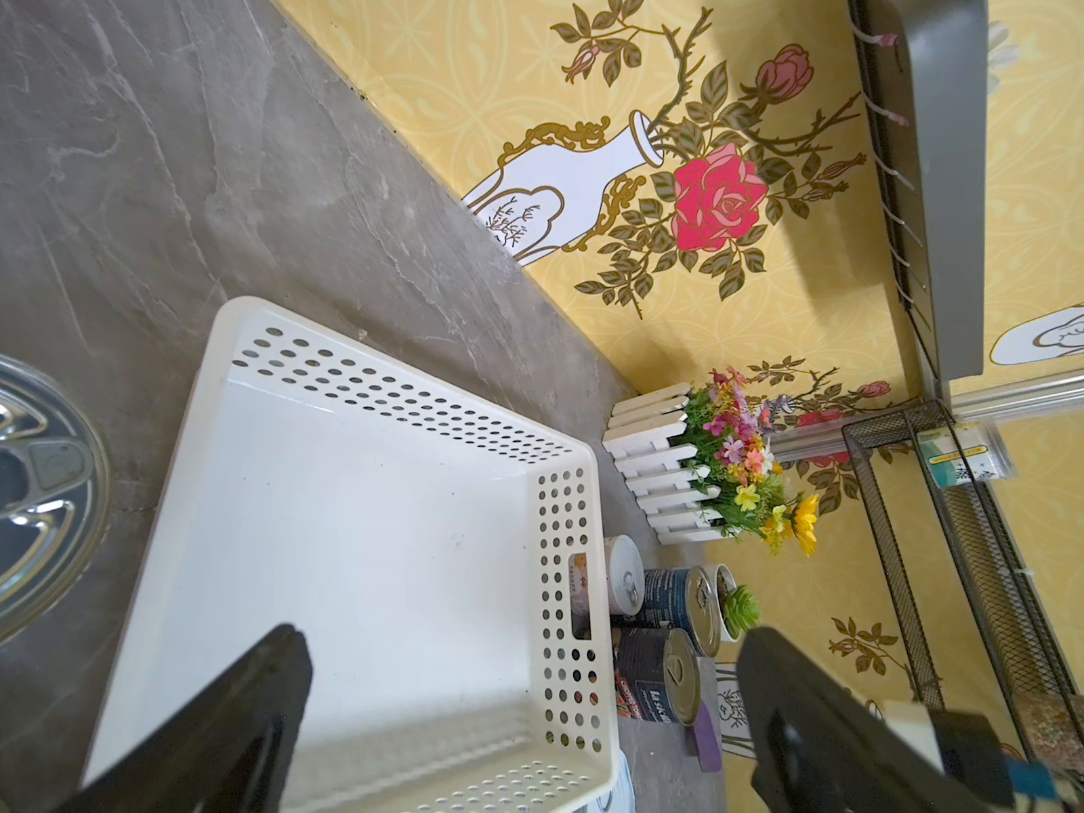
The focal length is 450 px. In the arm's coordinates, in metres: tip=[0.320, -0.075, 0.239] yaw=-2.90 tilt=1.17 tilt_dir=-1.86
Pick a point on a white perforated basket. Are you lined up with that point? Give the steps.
White perforated basket: at (374, 509)
Where the gripper would land if lowered vertically: (165, 636)
Error right in the image ≈ 0.112 m
Error up in the image ≈ 0.078 m
Image right, in the arm's axes = (cos(yaw), sin(yaw)) = (cos(-2.90), sin(-2.90)) = (-0.971, -0.239)
Image up, in the arm's axes = (-sin(yaw), cos(yaw)) = (0.239, -0.971)
Move = error right * image right + error up * image up = 0.112 * (-0.971, -0.239) + 0.078 * (0.239, -0.971) = (-0.090, -0.103) m
Goal = tip + move = (0.320, -0.075) + (-0.090, -0.103) = (0.230, -0.178) m
Length of the move = sqrt((-0.090)^2 + (-0.103)^2) = 0.137 m
Lined up (within 0.02 m)? 0.137 >= 0.02, so no
